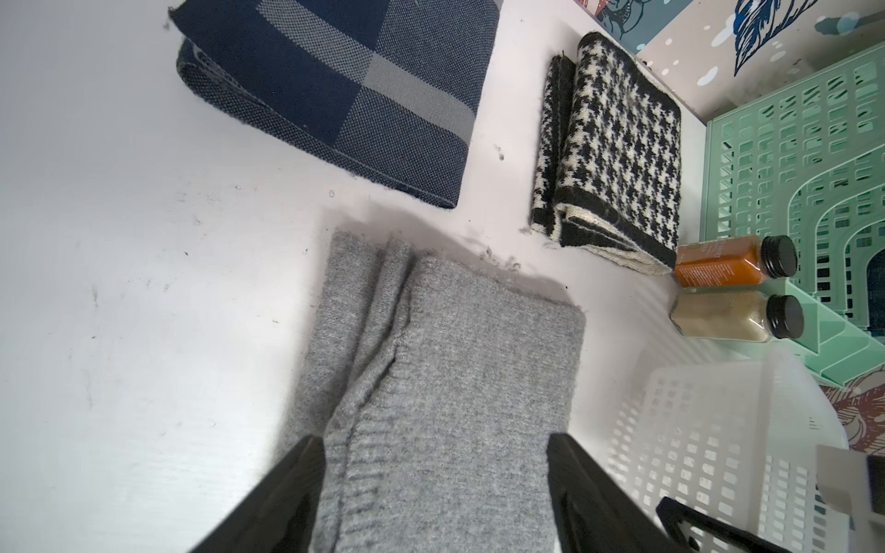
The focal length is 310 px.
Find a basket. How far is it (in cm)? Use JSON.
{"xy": [794, 175], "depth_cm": 37.8}
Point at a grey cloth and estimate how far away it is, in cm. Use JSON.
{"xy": [438, 383], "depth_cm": 21.7}
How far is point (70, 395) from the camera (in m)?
0.177
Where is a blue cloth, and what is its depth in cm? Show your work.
Pixel: (357, 79)
Edge pixels: (212, 104), (478, 104)
Apparent size = 478 − 212 = 266 px
Actual size ≈ 20.8 cm
Depth = focal length × actual size ÷ apparent size = 310 × 20.8 ÷ 266 = 24.2 cm
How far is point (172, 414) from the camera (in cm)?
19.4
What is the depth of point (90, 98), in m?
0.194
